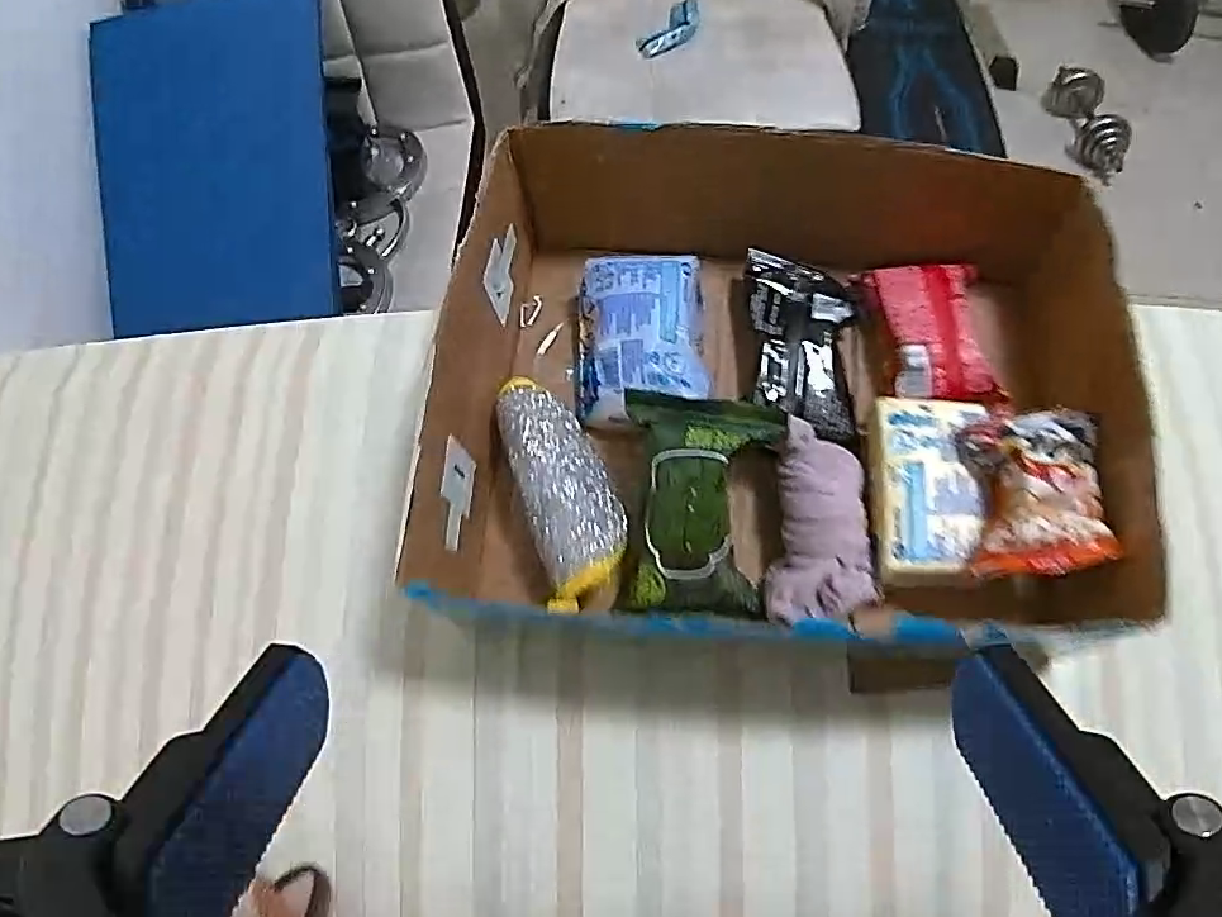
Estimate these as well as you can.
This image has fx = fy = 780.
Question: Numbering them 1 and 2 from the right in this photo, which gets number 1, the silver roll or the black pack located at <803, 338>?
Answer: The black pack.

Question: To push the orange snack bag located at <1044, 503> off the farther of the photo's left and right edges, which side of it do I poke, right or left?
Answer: Right.

